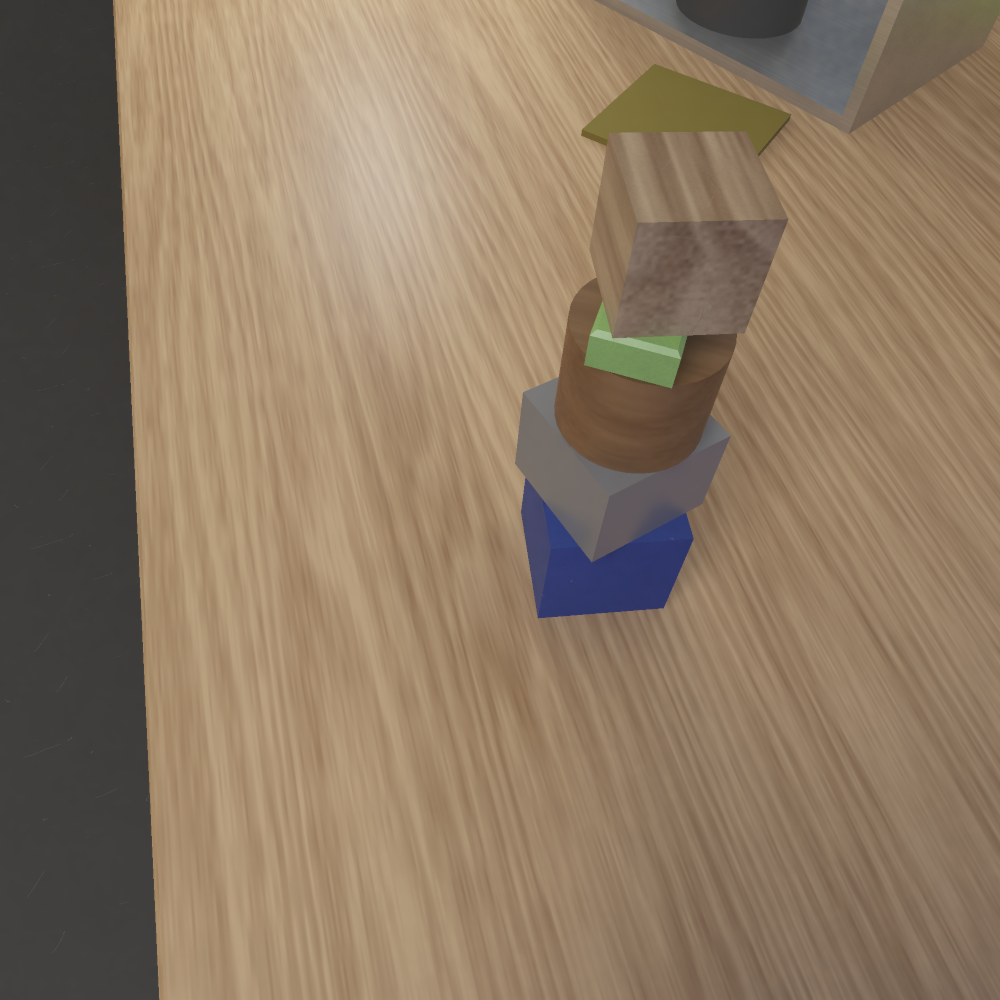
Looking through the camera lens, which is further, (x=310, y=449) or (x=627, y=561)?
(x=310, y=449)

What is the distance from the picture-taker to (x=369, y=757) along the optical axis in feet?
1.02

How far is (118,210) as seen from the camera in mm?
1455

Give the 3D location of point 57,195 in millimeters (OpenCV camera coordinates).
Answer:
(-750, -516, 1469)

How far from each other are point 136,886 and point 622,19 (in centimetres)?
88.8

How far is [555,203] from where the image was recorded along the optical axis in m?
0.51

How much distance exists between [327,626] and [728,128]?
16.46 inches

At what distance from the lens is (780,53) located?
60.6cm

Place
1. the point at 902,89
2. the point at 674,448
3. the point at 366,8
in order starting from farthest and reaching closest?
the point at 366,8, the point at 902,89, the point at 674,448

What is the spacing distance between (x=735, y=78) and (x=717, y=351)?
0.44 m

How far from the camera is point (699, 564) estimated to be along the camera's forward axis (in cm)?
36.7

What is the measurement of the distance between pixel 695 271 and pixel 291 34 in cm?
50.7

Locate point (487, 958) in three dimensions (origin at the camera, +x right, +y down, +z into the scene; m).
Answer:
(-0.004, 0.146, 0.276)

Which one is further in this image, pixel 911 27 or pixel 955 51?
pixel 955 51

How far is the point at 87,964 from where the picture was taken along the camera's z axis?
2.667 feet

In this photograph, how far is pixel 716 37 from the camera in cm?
61.5

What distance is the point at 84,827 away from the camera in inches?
34.77
